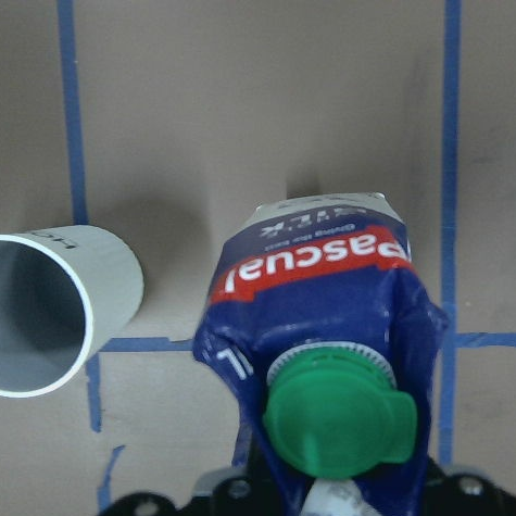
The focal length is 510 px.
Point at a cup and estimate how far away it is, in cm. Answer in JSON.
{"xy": [35, 299], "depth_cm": 34.2}
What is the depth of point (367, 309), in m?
0.141
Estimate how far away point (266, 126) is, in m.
0.325
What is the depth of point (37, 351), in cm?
30.6
